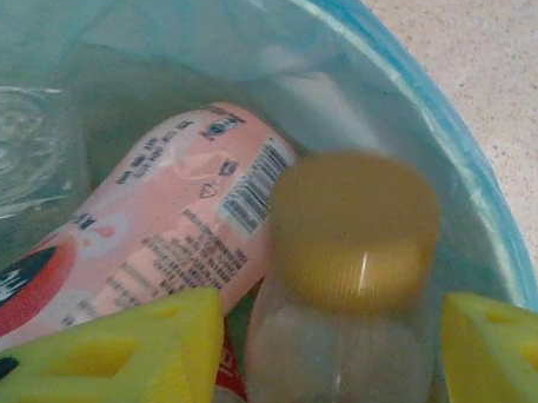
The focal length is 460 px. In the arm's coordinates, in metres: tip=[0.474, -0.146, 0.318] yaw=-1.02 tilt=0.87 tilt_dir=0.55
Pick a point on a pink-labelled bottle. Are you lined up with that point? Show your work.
Pink-labelled bottle: at (168, 230)
Going straight down, the gripper lands at: (329, 334)
Offset right in the picture ≈ -0.049 m
Offset up in the picture ≈ 0.025 m
Picture right, in the arm's axes = (cos(yaw), sin(yaw)) = (cos(-1.02), sin(-1.02)) = (0.523, -0.852)
Picture up, in the arm's axes = (-sin(yaw), cos(yaw)) = (0.852, 0.523)
Move = offset right * picture right + offset up * picture up = -0.049 * (0.523, -0.852) + 0.025 * (0.852, 0.523) = (-0.004, 0.055) m
New position = tip + move = (0.474, -0.146) + (-0.004, 0.055) = (0.470, -0.091) m
Distance to move = sqrt((-0.004)^2 + 0.055^2) = 0.055 m
Lined up (within 0.02 m)? 0.055 >= 0.02, so no
